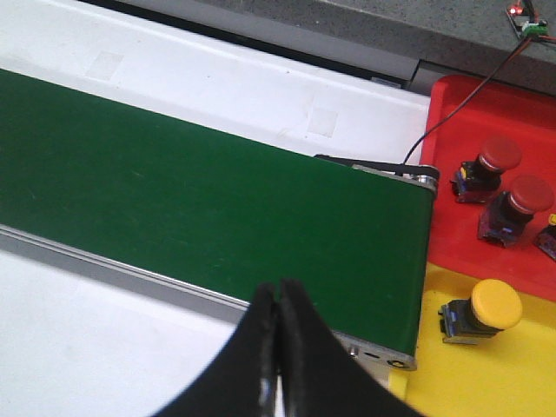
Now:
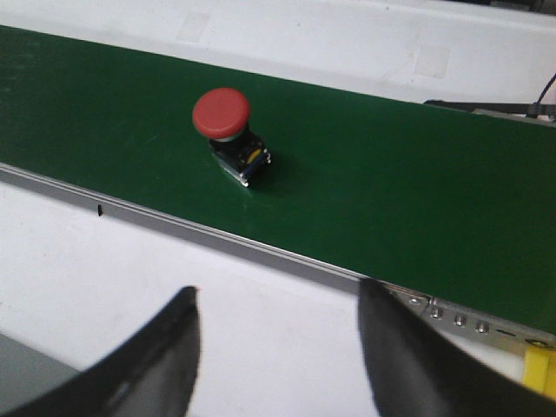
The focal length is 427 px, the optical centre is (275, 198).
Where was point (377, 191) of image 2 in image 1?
[270, 229]
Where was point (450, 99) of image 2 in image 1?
[335, 155]
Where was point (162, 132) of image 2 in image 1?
[64, 163]
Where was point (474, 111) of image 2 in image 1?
[352, 166]
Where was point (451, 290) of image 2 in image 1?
[328, 318]
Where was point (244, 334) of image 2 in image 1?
[135, 369]
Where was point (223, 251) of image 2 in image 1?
[119, 285]
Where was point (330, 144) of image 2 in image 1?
[230, 185]
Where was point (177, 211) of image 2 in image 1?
[74, 242]
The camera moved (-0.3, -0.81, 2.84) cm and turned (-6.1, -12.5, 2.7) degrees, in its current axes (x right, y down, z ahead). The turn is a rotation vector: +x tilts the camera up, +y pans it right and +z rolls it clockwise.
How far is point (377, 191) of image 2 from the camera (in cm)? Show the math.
Match in image 1: (270, 229)
Lens distortion: small
Without the rotation = (270, 229) rotated by (6.1, 12.5, -2.7) degrees = (365, 181)
Parallax in x = 365 − 377 = -12 px
Pixels from centre = 365 − 275 = 90 px
Depth = (focal length × move right − pixels from centre × move ahead) ÷ parallax = (427 × (-0.3) − 90 × 2.84) ÷ (-12) = (-128.1 − 255.6) ÷ (-12) = -383.7 ÷ (-12) = 32.0 cm
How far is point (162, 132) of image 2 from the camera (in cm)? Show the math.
Match in image 1: (64, 163)
Lens distortion: small
Without the rotation = (64, 163) rotated by (6.1, 12.5, -2.7) degrees = (166, 128)
Parallax in x = 166 − 162 = 4 px, too small to triangulate
Estimated depth ≈ 36.5 cm
